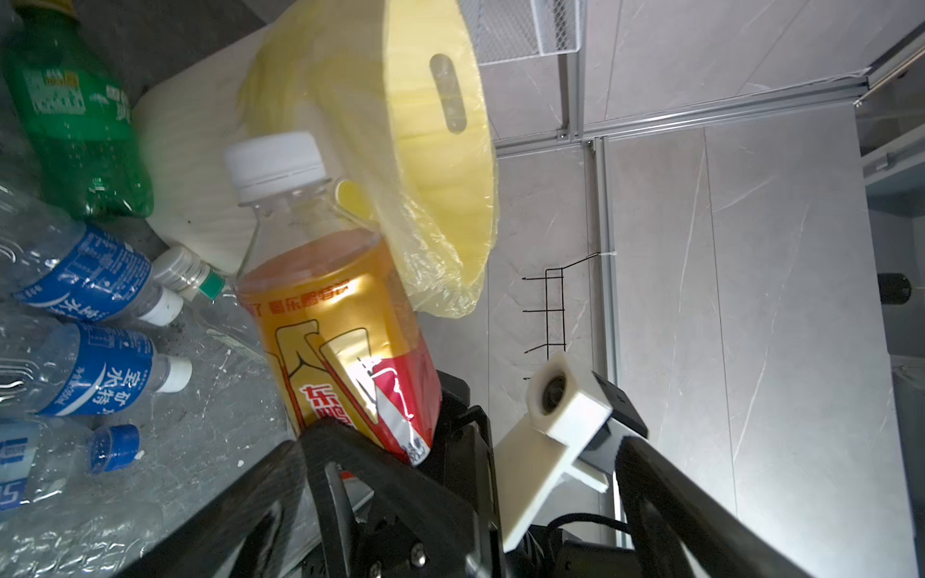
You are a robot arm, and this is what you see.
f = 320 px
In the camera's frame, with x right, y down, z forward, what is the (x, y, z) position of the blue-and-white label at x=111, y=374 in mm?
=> (-266, 72, 245)
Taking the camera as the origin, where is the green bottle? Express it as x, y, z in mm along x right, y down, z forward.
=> (-280, -111, 237)
